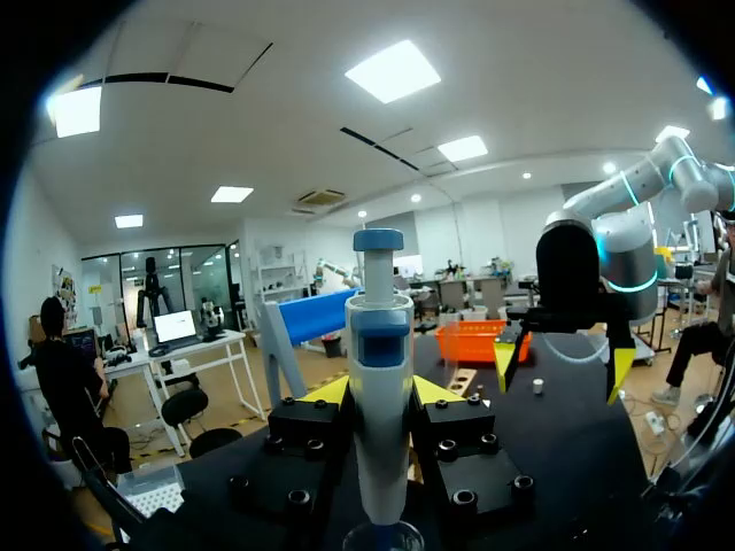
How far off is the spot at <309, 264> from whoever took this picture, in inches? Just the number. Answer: 214.2
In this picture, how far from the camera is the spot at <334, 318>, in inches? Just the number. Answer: 16.8
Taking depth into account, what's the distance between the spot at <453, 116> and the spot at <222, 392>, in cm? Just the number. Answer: 394.5
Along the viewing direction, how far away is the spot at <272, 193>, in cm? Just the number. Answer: 359.2
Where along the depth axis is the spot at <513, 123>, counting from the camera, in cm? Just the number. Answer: 211.1
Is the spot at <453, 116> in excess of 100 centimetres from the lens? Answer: yes
